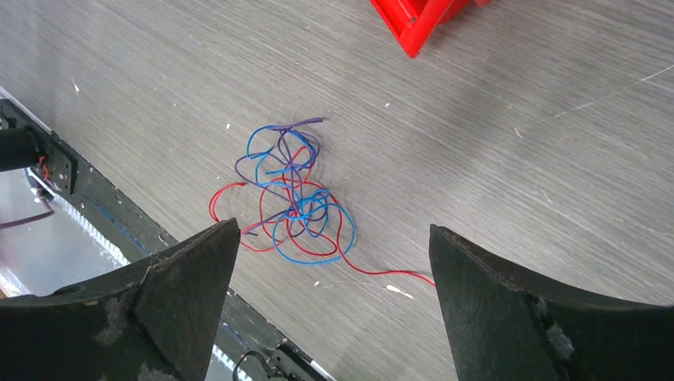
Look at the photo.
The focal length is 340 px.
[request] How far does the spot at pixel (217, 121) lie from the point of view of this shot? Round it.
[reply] 36 centimetres
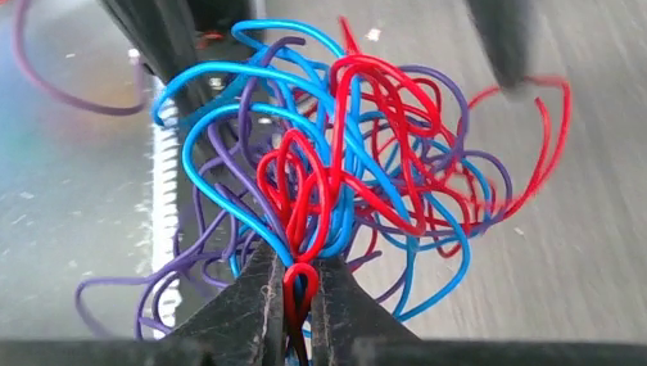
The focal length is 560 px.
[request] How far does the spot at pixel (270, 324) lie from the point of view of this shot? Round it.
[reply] 9 centimetres
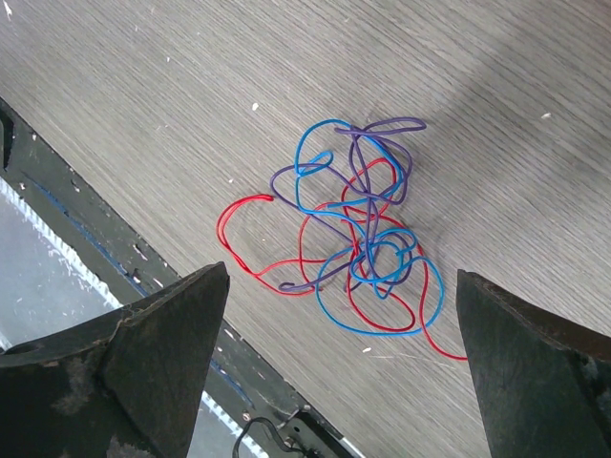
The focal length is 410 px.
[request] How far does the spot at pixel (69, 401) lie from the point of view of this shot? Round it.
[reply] 7 centimetres
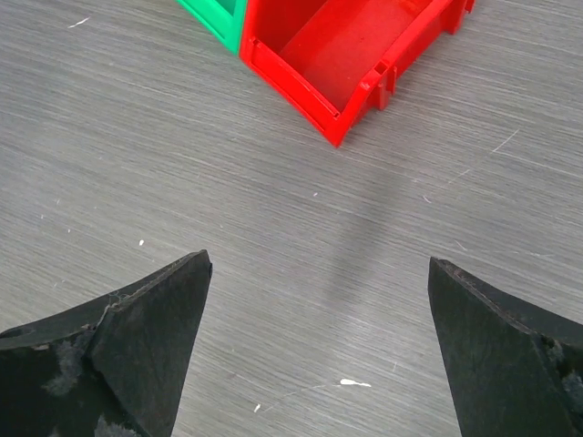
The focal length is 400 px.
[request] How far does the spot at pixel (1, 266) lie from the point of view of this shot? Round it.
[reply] 42 centimetres
